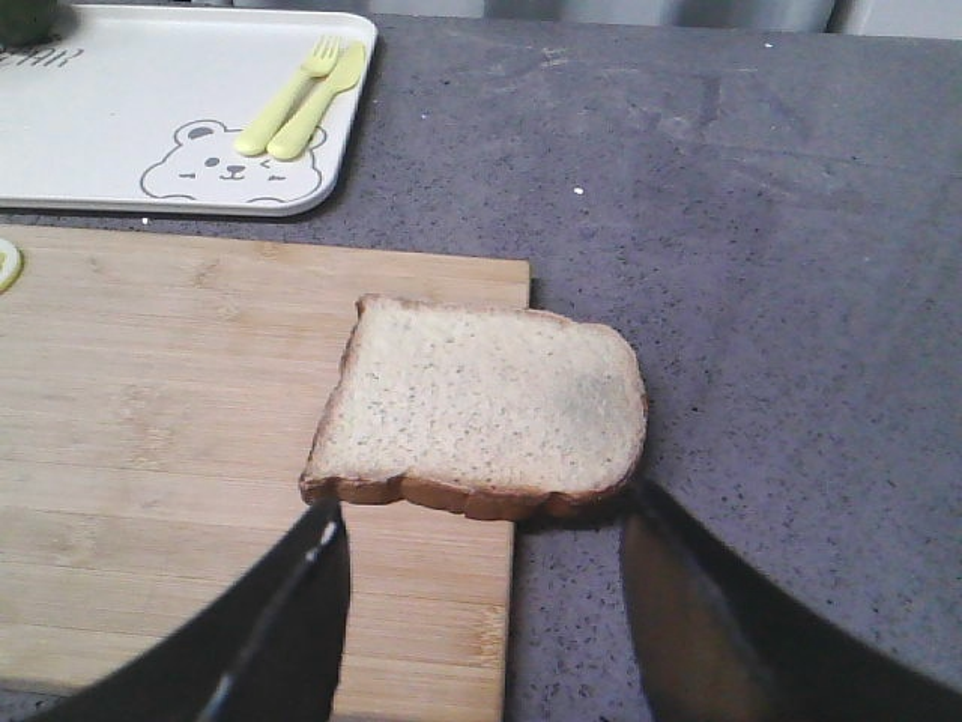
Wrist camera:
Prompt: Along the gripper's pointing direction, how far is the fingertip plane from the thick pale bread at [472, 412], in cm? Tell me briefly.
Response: It's 19 centimeters.

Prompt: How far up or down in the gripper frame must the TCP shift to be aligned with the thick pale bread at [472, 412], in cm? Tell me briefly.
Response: Move 7 centimeters down.

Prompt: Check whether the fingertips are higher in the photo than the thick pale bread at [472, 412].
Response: Nope.

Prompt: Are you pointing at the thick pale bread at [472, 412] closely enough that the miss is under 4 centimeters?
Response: nope

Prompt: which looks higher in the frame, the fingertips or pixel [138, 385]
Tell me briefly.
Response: In the frame, pixel [138, 385] appears higher than the fingertips.

